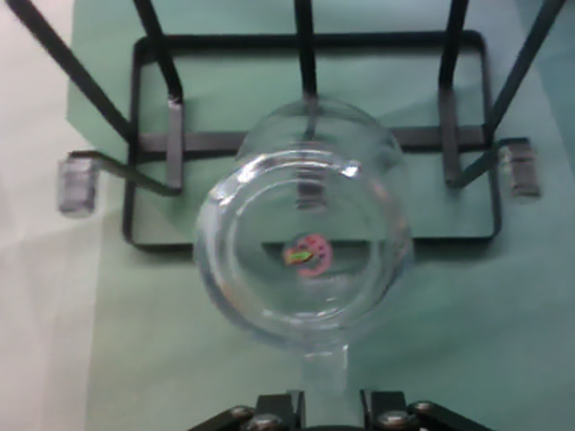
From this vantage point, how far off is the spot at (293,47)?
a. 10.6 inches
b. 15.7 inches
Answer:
b
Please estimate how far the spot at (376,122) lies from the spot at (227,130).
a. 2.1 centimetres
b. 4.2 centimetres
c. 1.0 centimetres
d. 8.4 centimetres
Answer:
d
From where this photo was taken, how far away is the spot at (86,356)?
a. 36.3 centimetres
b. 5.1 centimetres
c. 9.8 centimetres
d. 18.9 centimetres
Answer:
a
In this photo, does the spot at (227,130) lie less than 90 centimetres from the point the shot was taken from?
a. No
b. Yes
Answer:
b
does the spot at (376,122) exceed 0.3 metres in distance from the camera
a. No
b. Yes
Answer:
b
